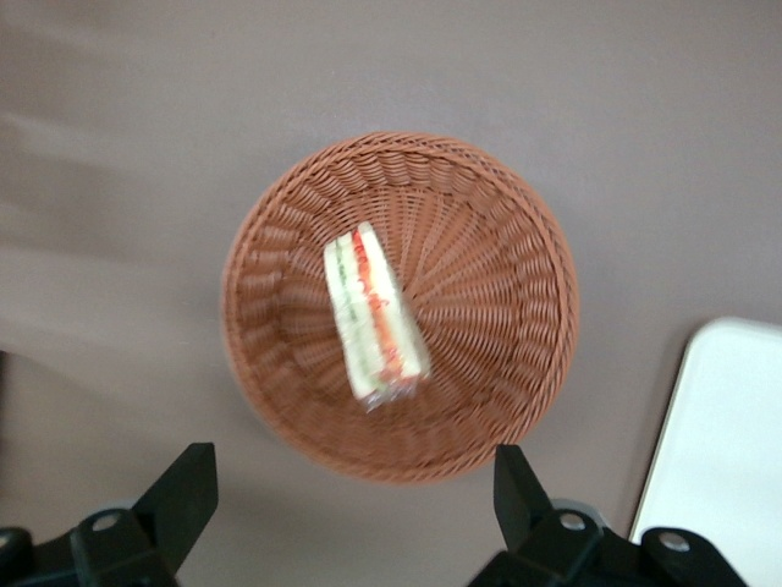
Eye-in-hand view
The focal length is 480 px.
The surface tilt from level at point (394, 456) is 54 degrees.
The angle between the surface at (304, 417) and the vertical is 34 degrees.
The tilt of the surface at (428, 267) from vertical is 87 degrees.
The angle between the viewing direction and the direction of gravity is 8 degrees.
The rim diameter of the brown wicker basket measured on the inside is 27.2 centimetres.
